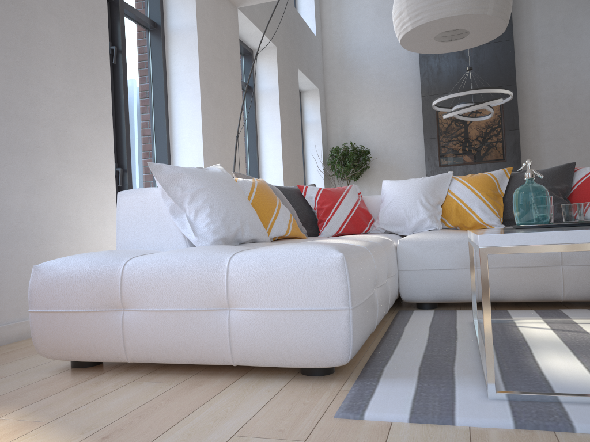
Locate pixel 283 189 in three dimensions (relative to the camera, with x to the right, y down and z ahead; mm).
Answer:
(-81, -226, 3681)

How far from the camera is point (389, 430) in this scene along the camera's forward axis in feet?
3.95

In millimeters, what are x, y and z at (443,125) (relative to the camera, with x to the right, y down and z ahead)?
(2502, -1612, 8585)

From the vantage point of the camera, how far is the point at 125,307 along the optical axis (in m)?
1.82

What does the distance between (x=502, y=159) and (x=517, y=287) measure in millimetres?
6210

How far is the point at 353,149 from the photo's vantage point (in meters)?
8.96

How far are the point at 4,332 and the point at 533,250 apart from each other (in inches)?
95.1

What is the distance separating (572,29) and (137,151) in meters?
7.46

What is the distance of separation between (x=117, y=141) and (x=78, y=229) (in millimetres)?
1300

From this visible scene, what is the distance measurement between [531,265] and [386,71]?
7200 mm

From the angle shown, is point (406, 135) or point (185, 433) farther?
point (406, 135)

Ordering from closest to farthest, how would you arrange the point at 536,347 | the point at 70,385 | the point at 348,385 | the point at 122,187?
the point at 348,385 → the point at 70,385 → the point at 536,347 → the point at 122,187

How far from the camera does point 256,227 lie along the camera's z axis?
2.48m

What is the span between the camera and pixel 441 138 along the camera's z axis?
859 centimetres

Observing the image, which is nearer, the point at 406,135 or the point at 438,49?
the point at 438,49

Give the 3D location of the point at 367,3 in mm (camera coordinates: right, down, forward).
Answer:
(1318, -3966, 9317)

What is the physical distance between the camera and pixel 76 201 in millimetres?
3072

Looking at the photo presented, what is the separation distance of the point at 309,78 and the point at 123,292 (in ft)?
23.7

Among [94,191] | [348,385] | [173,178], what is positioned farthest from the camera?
[94,191]

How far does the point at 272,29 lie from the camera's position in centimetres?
681

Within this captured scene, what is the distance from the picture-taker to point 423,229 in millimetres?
3385

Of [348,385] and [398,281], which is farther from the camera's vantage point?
[398,281]

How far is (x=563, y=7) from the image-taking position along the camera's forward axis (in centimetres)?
836
